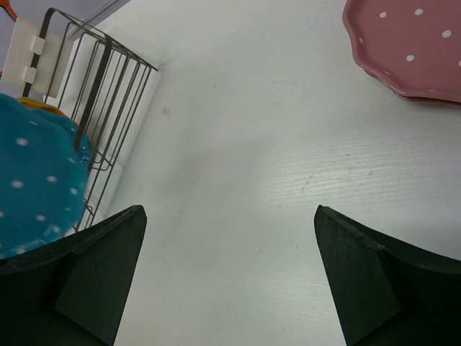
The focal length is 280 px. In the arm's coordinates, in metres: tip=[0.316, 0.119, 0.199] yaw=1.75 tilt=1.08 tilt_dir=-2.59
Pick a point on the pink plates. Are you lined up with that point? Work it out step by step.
Pink plates: at (410, 47)
Going straight down, the gripper lands at: (333, 207)
Error right in the image ≈ 0.083 m
Error up in the image ≈ 0.145 m
Image right, in the arm's axes = (cos(yaw), sin(yaw)) = (cos(1.75), sin(1.75)) = (-0.178, 0.984)
Image up, in the arm's axes = (-sin(yaw), cos(yaw)) = (-0.984, -0.178)
Move = error right × image right + error up × image up = 0.083 × (-0.178, 0.984) + 0.145 × (-0.984, -0.178) = (-0.157, 0.056) m
New position = tip + move = (0.316, 0.119) + (-0.157, 0.056) = (0.159, 0.175) m
Distance to move = √((-0.157)² + 0.056²) = 0.167 m
Lined up (within 0.02 m)? 0.167 ≥ 0.02, so no
